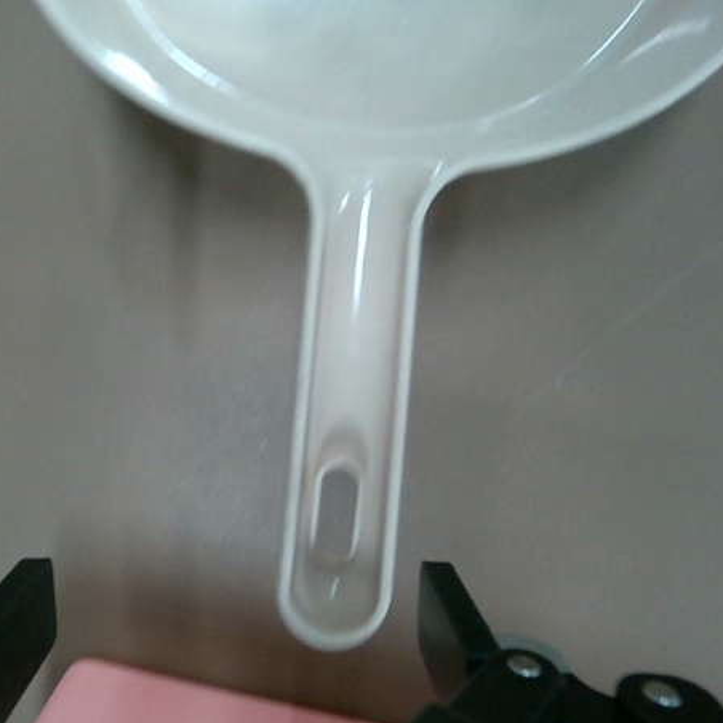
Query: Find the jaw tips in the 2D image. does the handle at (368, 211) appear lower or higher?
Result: In the 2D image, the handle at (368, 211) appears higher than the jaw tips.
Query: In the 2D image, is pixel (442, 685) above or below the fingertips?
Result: In the 2D image, pixel (442, 685) is below the fingertips.
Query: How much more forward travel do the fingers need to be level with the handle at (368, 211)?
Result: Around 1.6 centimetres forward.
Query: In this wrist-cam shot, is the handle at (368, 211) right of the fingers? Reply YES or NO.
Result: YES.
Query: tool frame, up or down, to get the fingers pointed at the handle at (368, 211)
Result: Move the gripper up.
